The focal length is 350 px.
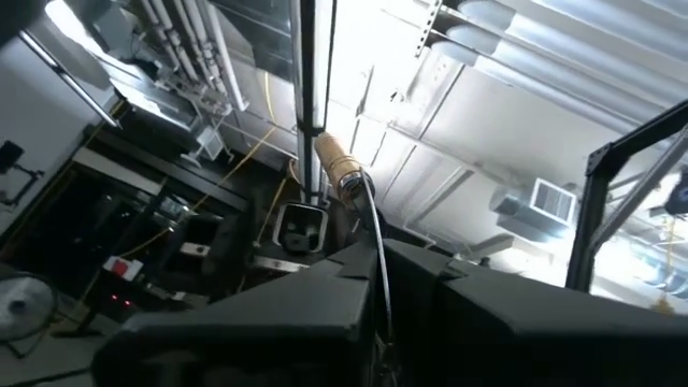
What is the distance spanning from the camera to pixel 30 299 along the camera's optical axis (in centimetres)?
292.9

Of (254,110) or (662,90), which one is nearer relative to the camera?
(662,90)

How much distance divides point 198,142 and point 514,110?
13.097 ft

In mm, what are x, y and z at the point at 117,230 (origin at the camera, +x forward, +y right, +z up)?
(4491, -2969, -437)

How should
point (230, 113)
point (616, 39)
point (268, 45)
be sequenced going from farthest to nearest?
1. point (230, 113)
2. point (268, 45)
3. point (616, 39)

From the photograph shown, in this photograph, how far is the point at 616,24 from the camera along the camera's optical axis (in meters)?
1.268

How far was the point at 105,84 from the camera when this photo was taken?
4.522m

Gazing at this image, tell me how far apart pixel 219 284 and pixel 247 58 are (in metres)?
3.399

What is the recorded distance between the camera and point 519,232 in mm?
2999

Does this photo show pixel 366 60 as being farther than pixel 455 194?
No

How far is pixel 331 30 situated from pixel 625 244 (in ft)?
9.498

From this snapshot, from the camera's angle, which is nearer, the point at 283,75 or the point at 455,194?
the point at 283,75

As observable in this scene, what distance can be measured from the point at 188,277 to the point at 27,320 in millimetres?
3790

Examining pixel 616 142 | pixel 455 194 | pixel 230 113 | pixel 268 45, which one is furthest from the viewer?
pixel 230 113

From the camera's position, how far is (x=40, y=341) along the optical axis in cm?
329.9

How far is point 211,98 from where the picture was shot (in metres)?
3.970

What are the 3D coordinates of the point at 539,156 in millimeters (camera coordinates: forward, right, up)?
(2667, 1487, 313)

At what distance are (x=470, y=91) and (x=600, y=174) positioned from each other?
5.985 ft

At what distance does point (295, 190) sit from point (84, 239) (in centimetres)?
277.7

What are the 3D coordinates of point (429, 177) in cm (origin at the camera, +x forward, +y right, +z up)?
(363.2, 86.8, 19.9)

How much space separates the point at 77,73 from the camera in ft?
13.391

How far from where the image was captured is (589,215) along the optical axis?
2.326ft

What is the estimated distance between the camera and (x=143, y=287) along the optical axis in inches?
159.78
